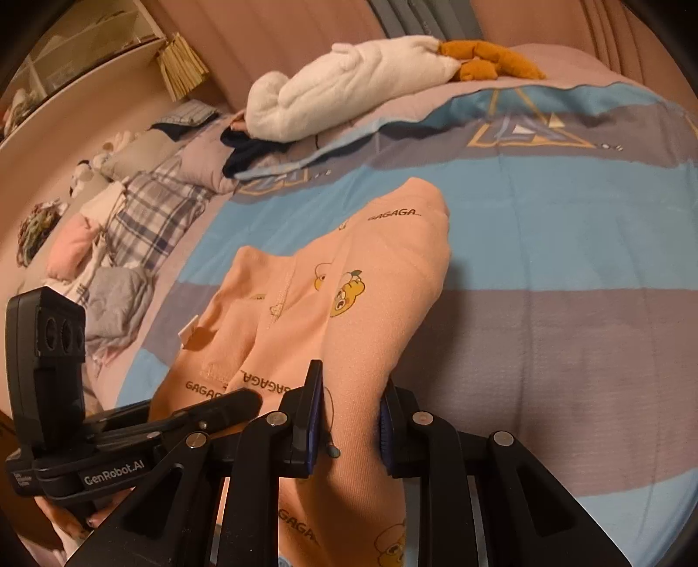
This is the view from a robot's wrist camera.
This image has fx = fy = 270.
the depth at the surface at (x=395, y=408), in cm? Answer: 8.3cm
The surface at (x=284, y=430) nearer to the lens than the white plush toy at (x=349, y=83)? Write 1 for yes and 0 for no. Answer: 1
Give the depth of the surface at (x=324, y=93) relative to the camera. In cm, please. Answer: 45.1cm
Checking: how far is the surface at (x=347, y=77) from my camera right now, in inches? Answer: 16.9in
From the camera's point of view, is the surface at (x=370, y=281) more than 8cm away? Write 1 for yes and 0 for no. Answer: 1
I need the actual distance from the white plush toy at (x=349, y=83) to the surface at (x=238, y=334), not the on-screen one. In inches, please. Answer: 21.9in
